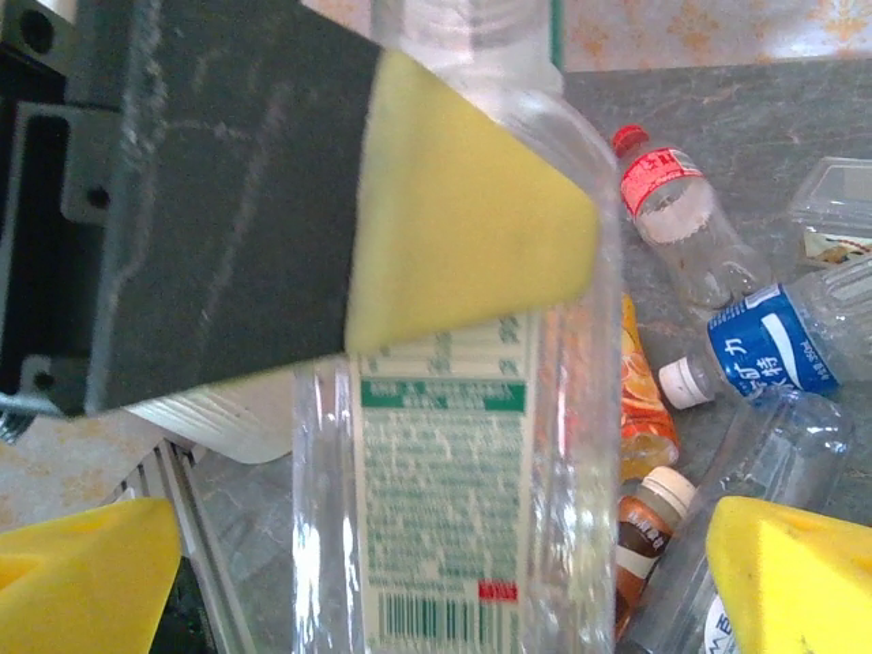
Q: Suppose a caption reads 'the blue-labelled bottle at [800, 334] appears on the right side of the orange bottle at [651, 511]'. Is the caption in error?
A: no
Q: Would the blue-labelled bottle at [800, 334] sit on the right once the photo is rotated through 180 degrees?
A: no
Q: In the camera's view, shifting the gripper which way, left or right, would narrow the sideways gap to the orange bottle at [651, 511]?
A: right
